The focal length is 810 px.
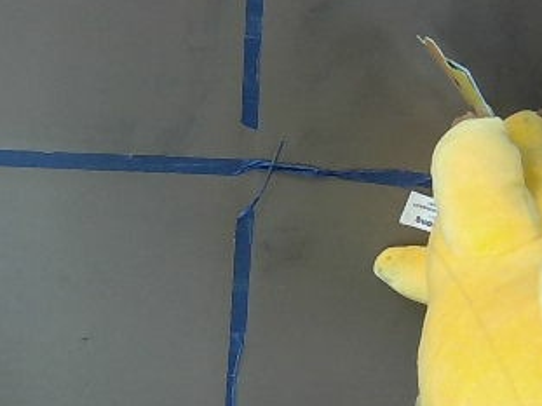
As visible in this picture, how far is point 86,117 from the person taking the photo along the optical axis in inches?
18.27

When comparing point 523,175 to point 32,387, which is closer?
point 523,175

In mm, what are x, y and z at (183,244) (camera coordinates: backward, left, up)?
(-480, 52, -25)

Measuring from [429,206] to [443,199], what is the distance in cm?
11.8

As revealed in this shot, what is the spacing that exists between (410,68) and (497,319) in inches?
7.57

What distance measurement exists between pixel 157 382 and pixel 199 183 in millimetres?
124

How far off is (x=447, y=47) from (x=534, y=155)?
119 millimetres

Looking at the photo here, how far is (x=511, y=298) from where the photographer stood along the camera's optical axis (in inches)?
13.06

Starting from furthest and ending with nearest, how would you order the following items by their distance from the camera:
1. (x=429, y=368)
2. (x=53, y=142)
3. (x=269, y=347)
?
(x=269, y=347)
(x=53, y=142)
(x=429, y=368)

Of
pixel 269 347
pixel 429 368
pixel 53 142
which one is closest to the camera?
pixel 429 368

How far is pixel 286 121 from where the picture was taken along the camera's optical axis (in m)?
0.48

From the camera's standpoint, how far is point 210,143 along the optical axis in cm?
47.3

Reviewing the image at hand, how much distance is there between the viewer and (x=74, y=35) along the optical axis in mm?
457

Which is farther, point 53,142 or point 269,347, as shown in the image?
point 269,347

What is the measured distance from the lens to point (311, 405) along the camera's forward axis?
502mm

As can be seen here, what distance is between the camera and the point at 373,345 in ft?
1.64

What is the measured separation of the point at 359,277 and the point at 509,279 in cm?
16.2

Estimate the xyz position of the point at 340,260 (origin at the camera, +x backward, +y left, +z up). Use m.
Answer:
(-0.491, -0.041, -0.034)

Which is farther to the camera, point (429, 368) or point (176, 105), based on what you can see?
point (176, 105)

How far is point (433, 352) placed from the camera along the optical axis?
13.90 inches

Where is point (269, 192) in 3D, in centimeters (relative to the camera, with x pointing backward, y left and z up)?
(-48.1, 0.1, 0.6)

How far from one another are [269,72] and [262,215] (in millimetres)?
84

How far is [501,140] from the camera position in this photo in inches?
14.46
